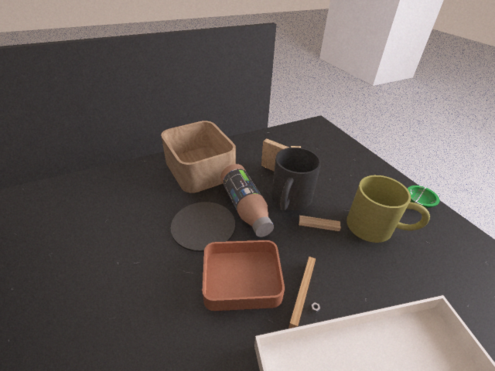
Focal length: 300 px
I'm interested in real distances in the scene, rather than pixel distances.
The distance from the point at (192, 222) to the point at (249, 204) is 0.10m.
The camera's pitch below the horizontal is 41 degrees.
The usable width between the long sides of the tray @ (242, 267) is 0.08m.
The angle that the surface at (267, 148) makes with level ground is 90 degrees.
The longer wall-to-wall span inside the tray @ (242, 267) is 0.10m.
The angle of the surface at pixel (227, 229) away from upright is 90 degrees.
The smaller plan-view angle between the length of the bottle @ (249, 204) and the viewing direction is 24 degrees.
